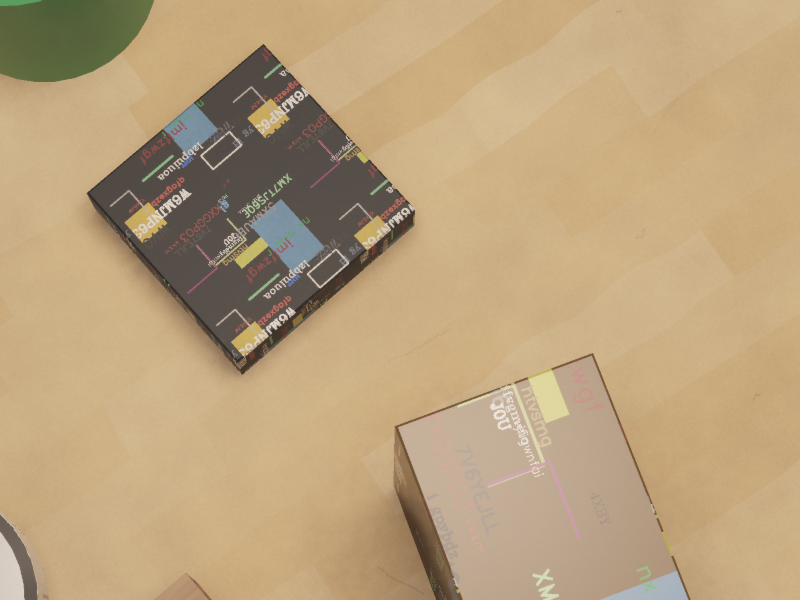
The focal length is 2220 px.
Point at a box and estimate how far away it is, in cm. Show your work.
Location: (252, 208)
Endpoints: (176, 118), (331, 297)
Apparent size = sqrt((331 - 176)^2 + (297 - 118)^2) = 237 px
Real size ≈ 8.7 cm
Distance from the camera = focal length * real size / apparent size = 2220 * 8.7 / 237 = 81.5 cm
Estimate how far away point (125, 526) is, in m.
0.82
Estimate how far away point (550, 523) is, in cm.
65.8
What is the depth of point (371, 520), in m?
0.82
